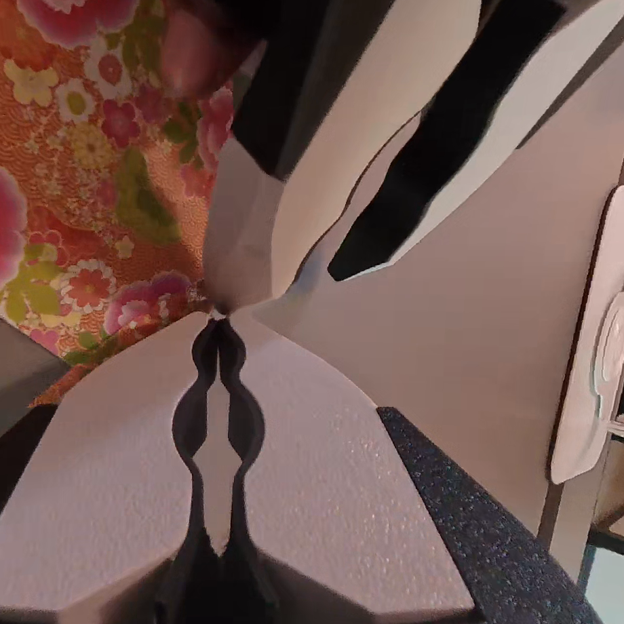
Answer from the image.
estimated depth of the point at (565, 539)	0.53m
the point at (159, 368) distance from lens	0.10m
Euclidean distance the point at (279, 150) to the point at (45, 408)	0.06m
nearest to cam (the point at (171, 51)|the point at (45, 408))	the point at (45, 408)
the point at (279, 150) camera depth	0.09m
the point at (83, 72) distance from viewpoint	0.11m
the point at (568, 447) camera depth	0.46m
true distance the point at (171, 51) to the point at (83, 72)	0.02m
